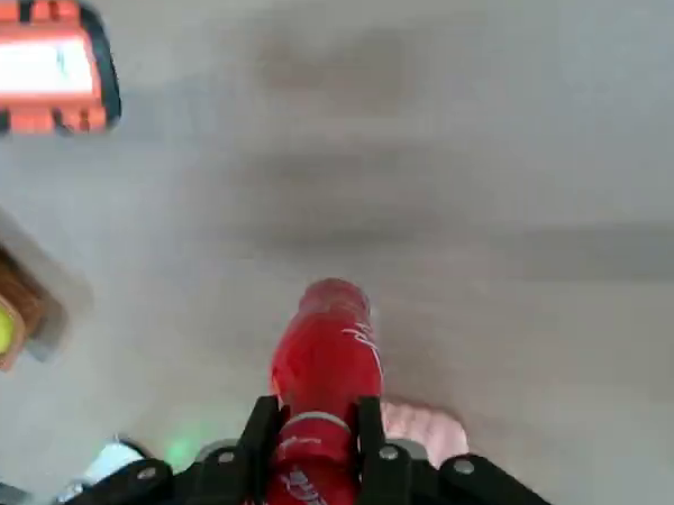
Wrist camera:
Looking at this photo, what's the depth of the spot at <655, 254>? Answer in m. 0.397m
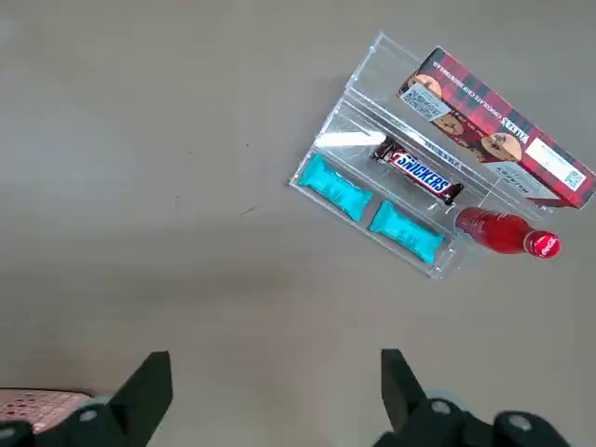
Looking at this photo, what's the depth of the spot at <285, 234>? Answer in m. 0.647m
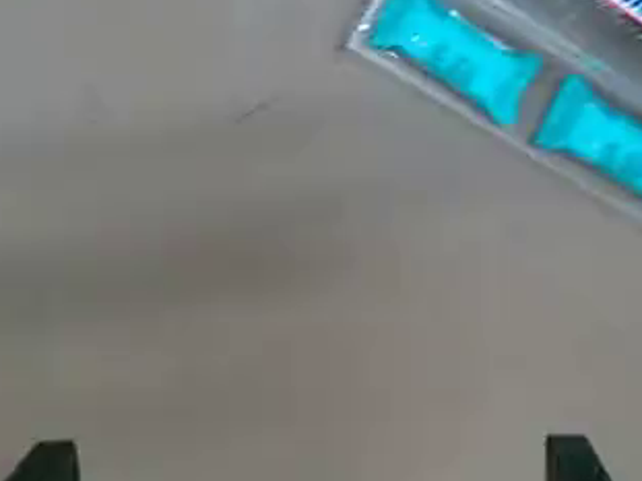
Looking at this photo, what's the depth of the spot at <215, 193>? Answer in m. 0.627m
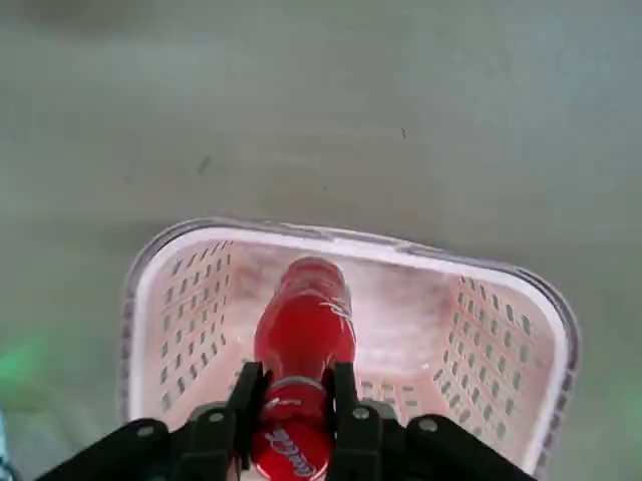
Looking at this photo, what's the depth of the spot at <306, 169>? Answer in m. 0.395m
